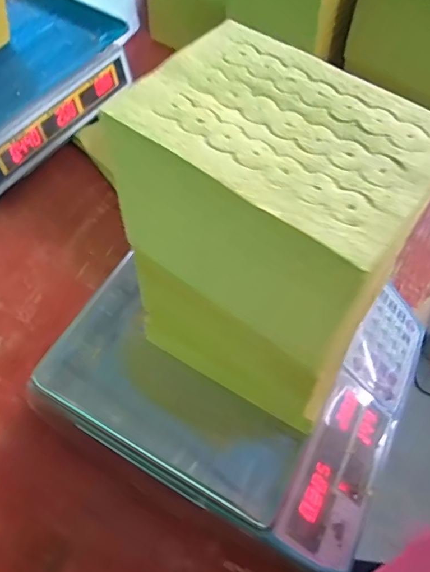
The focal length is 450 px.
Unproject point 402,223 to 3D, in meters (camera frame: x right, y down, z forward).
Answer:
(0.085, -0.029, 0.207)

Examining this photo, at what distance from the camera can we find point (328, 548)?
1.263 feet

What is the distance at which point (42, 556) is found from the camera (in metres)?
0.40

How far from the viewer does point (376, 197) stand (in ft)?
0.71

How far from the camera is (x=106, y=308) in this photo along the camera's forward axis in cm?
41.2

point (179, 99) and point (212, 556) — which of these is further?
point (212, 556)

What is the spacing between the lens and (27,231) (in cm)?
55.0

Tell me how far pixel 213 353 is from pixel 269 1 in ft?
1.85

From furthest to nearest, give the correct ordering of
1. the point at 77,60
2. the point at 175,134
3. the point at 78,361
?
1. the point at 77,60
2. the point at 78,361
3. the point at 175,134

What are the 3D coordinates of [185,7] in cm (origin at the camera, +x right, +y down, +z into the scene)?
(-5.0, -45.9, 72.4)

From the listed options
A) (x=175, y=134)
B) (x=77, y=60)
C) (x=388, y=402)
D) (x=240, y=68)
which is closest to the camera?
(x=175, y=134)

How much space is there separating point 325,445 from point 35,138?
501 mm

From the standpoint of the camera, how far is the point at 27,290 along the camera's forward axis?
51.6 centimetres

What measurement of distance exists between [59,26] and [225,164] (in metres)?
0.54

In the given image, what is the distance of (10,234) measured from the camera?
0.55 meters

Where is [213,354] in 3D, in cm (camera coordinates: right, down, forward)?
(-0.1, 5.5, 36.1)

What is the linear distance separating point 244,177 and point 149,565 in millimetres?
365

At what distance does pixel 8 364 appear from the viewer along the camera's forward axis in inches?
18.56

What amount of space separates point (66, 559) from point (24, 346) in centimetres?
21.1

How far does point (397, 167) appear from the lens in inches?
8.84

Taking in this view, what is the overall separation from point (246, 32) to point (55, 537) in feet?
1.43

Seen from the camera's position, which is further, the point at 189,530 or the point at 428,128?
the point at 189,530

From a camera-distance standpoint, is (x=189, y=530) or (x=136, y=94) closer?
(x=136, y=94)
